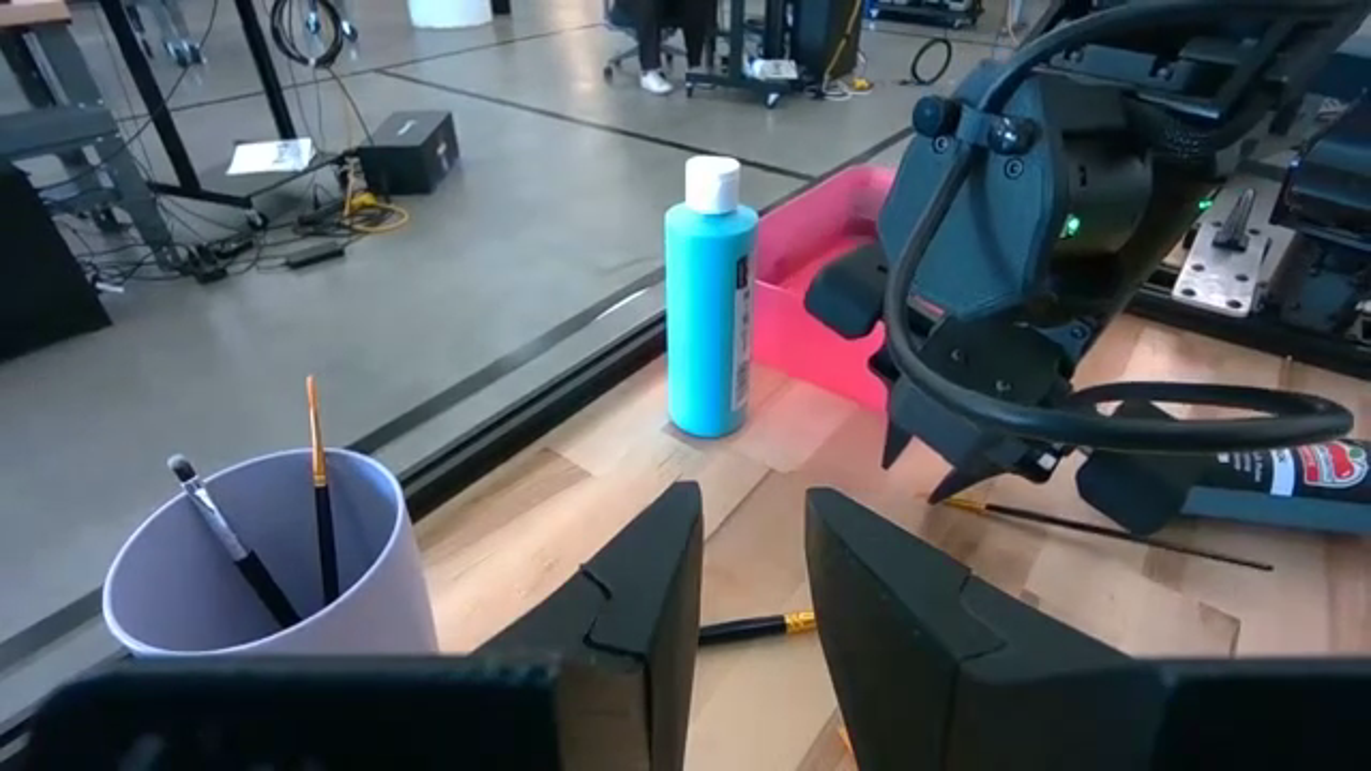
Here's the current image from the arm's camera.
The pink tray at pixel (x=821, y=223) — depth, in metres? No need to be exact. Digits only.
0.61
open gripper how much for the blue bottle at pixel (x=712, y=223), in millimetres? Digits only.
46
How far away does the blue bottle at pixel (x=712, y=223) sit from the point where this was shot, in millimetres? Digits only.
354
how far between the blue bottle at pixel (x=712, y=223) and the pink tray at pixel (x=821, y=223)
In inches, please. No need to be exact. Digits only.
11
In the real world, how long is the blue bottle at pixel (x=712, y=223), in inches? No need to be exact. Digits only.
6
